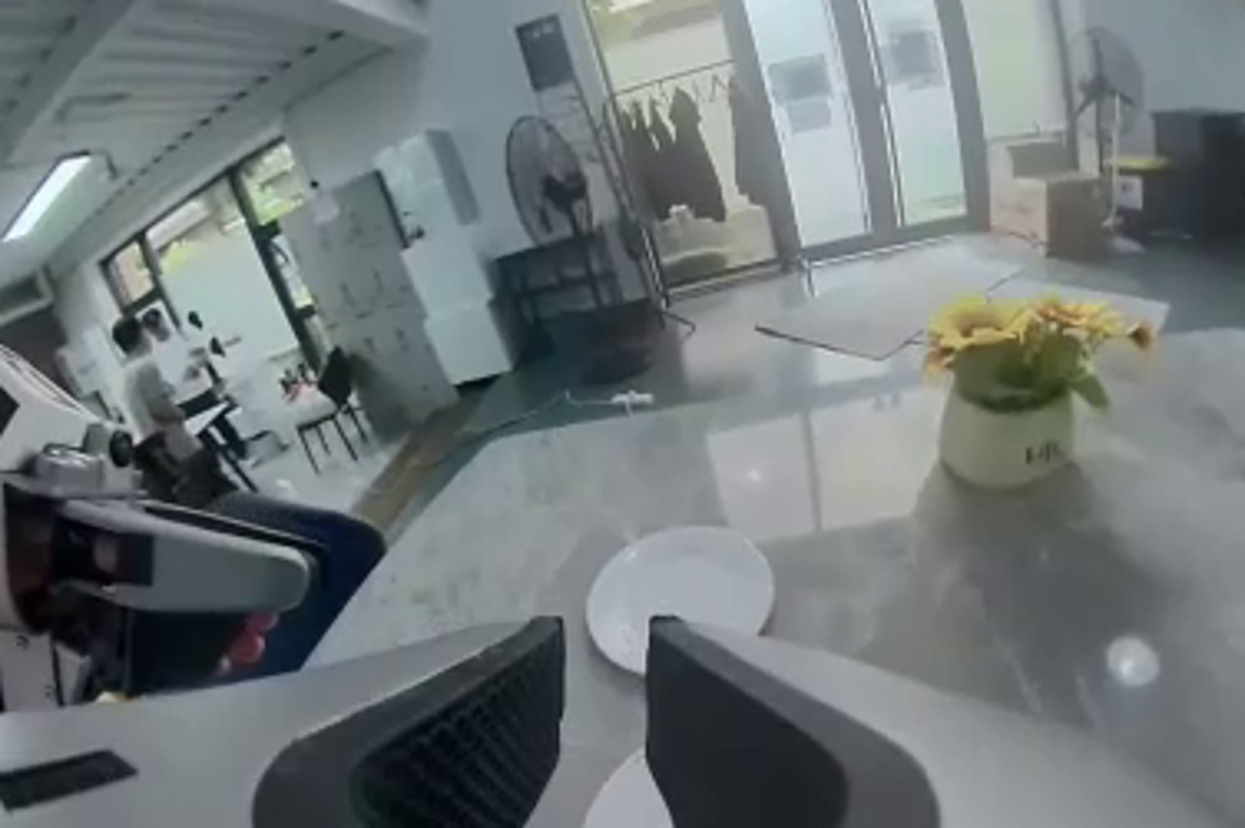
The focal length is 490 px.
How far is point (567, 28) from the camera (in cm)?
278.8
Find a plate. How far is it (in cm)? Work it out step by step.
Pixel: (680, 571)
Edge pixels: (587, 623), (766, 562)
Span in pixels = sqrt((766 - 587)^2 + (623 - 562)^2) = 189 px
True span ≈ 15.9 cm
Distance = focal length * true span / span in pixels = 490 * 15.9 / 189 = 41.2 cm
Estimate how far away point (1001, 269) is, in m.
2.56
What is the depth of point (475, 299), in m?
3.10
